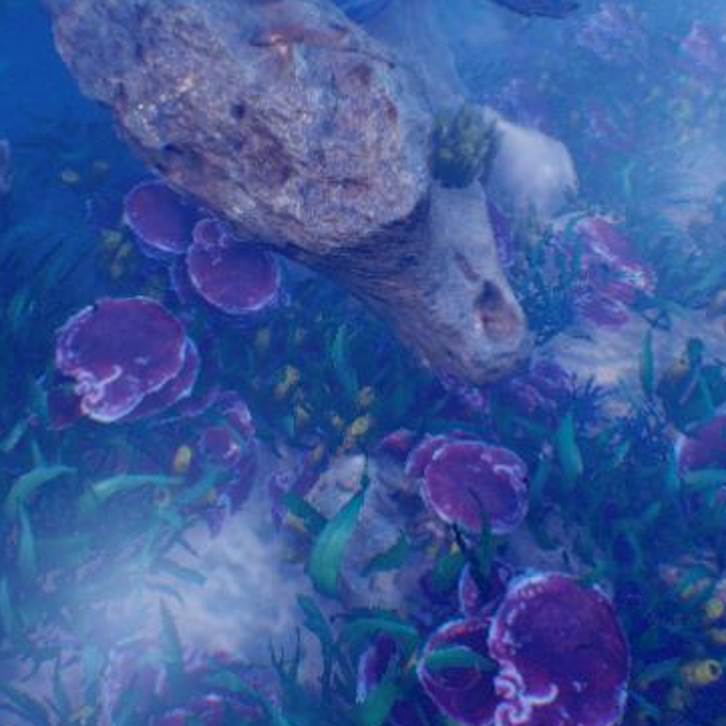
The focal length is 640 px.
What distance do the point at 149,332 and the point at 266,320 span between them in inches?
64.1

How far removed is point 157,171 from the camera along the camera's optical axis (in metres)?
5.67

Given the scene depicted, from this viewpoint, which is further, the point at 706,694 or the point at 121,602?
the point at 706,694

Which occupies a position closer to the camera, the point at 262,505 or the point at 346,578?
the point at 346,578

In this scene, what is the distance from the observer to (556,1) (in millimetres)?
6608

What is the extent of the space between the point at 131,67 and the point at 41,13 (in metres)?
2.68

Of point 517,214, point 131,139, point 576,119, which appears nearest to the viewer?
point 131,139

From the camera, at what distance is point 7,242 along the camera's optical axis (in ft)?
16.6

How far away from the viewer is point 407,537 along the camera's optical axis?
4995 millimetres

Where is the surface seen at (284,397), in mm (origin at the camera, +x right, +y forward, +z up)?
(-709, 5837, -255)

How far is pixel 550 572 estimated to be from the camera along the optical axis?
4592mm

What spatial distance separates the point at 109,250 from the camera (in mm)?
5755

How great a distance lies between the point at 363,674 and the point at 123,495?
193 cm

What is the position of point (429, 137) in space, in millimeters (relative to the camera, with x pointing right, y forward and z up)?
(520, 4861, 1792)

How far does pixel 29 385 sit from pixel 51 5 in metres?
4.04

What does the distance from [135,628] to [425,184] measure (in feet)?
12.4

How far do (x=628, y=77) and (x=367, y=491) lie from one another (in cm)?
772

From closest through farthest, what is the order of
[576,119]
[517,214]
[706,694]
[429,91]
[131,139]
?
[706,694], [131,139], [429,91], [517,214], [576,119]

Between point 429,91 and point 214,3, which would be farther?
point 429,91

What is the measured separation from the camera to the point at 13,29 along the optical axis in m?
6.65

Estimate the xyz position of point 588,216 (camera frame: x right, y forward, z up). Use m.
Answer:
(2.63, 7.47, 1.77)

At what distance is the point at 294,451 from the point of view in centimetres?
603

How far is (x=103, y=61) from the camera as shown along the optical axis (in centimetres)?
548
